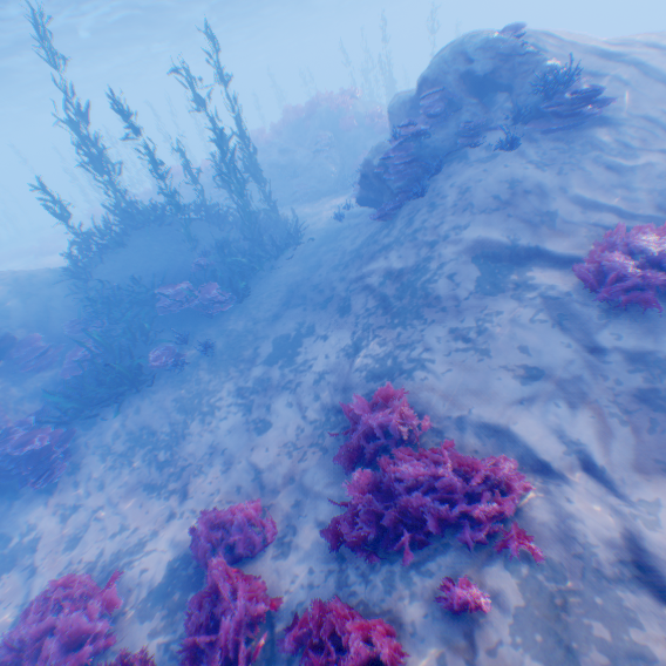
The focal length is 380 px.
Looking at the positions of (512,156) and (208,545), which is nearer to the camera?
(208,545)

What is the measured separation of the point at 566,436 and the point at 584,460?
1.12 ft

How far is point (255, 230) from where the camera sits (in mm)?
15173

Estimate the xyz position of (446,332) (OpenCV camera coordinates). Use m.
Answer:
(2.14, -0.02, 7.06)

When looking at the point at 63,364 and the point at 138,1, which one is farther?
the point at 138,1

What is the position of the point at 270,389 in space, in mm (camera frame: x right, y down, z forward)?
(-1502, 1352, 9114)

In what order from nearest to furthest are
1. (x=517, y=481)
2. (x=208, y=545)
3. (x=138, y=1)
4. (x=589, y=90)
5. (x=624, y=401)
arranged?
(x=517, y=481)
(x=624, y=401)
(x=208, y=545)
(x=589, y=90)
(x=138, y=1)

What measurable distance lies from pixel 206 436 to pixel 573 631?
7.66m

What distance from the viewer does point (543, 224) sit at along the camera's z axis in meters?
7.47

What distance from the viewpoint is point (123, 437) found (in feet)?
32.1

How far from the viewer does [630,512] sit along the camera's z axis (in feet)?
13.9

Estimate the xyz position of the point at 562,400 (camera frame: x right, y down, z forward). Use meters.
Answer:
(3.33, 0.97, 5.45)

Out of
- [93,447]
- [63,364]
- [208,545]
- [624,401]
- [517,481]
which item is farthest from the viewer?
[63,364]

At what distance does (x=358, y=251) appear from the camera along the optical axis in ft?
34.8

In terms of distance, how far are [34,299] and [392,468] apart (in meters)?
14.0

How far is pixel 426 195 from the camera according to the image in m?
9.37

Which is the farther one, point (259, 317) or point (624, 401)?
point (259, 317)

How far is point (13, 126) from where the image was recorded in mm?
53933

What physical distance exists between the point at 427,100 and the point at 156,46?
129 feet

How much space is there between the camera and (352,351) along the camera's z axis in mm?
8420

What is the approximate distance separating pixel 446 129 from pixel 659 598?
33.2 feet

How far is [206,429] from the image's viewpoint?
9.22 meters

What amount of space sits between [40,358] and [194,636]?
10.8 meters
